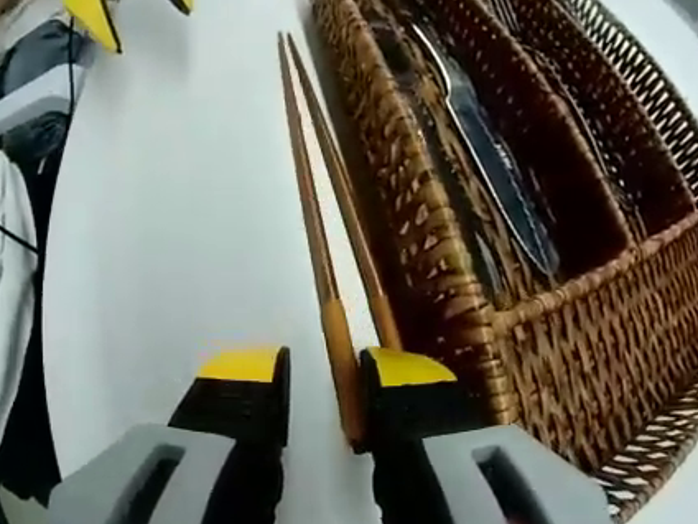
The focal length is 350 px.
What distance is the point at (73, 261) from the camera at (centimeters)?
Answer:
About 12.8 centimetres
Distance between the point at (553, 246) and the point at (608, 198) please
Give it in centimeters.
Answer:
About 3.9 centimetres
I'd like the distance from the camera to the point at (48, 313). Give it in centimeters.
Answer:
About 11.8 centimetres
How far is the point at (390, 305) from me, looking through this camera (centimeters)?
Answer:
About 13.4 centimetres
